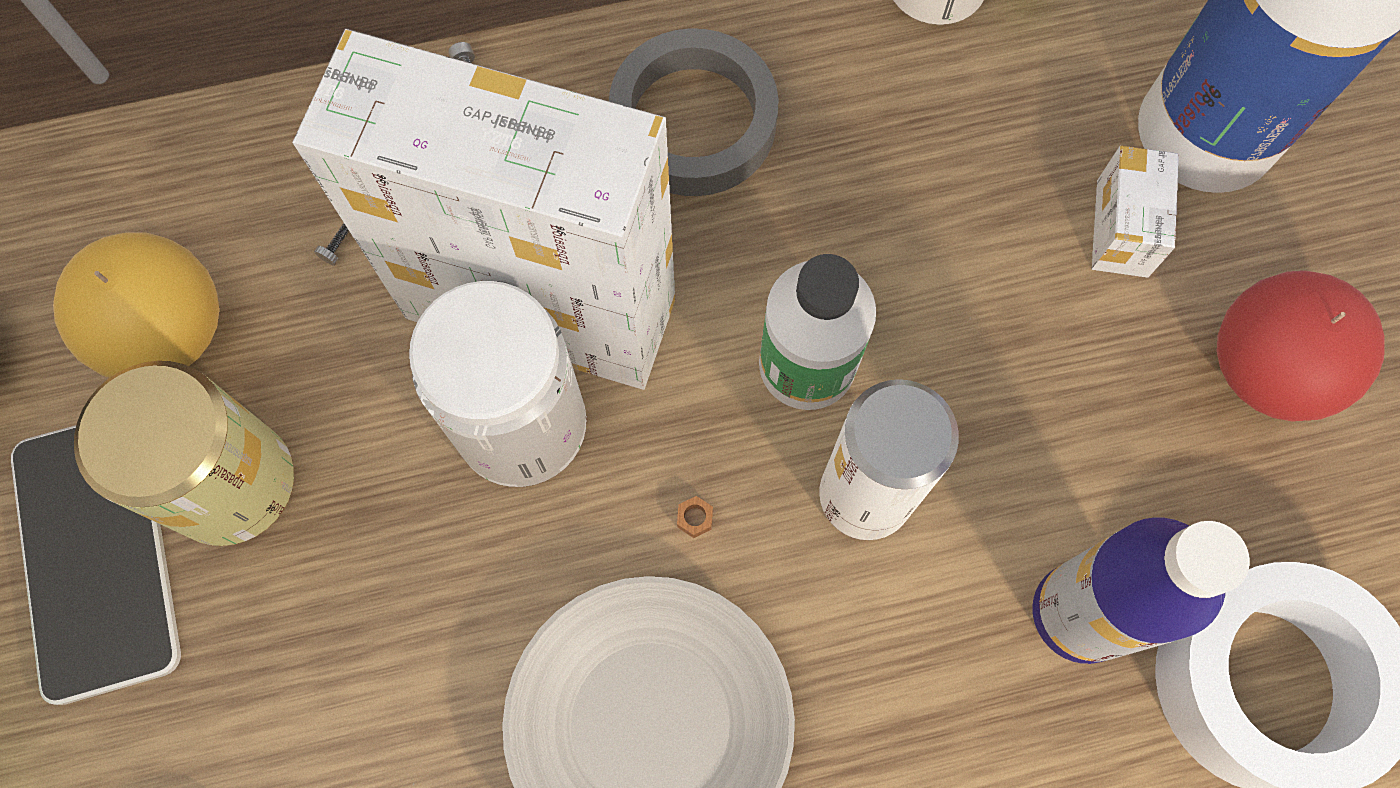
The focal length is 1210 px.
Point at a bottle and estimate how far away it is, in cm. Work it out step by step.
Position in the image: (815, 332)
Edges: (764, 323), (868, 340)
Size in pixels = sqrt((868 - 764)**2 + (340 - 323)**2) = 105 px
Physical size ~ 5.4 cm
Depth = focal length * physical size / size in pixels = 1210 * 5.4 / 105 = 62.2 cm
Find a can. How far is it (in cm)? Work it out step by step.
Position in the image: (887, 458)
Edges: (843, 425), (927, 493)
Size in pixels = sqrt((927 - 843)**2 + (493 - 425)**2) = 108 px
Physical size ~ 5.0 cm
Depth = focal length * physical size / size in pixels = 1210 * 5.0 / 108 = 56.0 cm
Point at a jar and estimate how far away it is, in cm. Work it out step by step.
Position in the image: (499, 382)
Edges: (441, 427), (562, 337)
Size in pixels = sqrt((562 - 441)**2 + (427 - 337)**2) = 151 px
Physical size ~ 7.3 cm
Depth = focal length * physical size / size in pixels = 1210 * 7.3 / 151 = 58.5 cm
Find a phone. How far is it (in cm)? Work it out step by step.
Position in the image: (89, 578)
Edges: (25, 571), (164, 550)
Size in pixels = sqrt((164 - 25)**2 + (571 - 550)**2) = 141 px
Physical size ~ 7.6 cm
Depth = focal length * physical size / size in pixels = 1210 * 7.6 / 141 = 65.2 cm
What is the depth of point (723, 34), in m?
0.750
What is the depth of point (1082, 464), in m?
0.691
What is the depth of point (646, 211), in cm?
54.2
